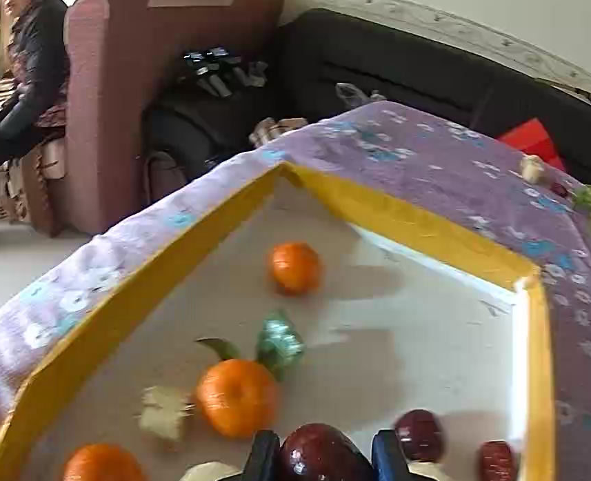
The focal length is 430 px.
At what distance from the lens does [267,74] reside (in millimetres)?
1618

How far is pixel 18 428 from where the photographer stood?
134 millimetres

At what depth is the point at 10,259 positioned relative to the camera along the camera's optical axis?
1334 millimetres

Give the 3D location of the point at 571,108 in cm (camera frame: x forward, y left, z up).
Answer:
(127.6, -98.1, 54.5)

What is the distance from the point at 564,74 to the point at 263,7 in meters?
1.240

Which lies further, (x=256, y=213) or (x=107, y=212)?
(x=107, y=212)

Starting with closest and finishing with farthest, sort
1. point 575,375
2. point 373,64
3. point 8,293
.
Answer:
1. point 575,375
2. point 8,293
3. point 373,64

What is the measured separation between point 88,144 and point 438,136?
1.076 m

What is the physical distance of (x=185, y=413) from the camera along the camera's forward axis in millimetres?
164

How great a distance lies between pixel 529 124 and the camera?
1095 millimetres

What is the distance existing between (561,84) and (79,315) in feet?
5.871

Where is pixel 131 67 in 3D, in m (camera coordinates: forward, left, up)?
(1.160, 0.498, 0.550)

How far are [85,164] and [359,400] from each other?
1345mm

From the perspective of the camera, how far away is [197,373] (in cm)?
20.9

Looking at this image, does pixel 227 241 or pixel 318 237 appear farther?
pixel 318 237

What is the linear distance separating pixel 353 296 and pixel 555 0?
172.8cm

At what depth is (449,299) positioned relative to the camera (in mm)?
300

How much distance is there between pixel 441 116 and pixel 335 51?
0.469 meters

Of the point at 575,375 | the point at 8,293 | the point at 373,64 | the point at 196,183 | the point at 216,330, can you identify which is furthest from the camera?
the point at 373,64

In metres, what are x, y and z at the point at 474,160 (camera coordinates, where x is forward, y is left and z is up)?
(0.591, -0.261, 0.129)

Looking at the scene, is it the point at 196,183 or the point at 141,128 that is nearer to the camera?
the point at 196,183

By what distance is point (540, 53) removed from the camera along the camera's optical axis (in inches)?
54.68

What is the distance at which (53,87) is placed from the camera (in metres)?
1.213
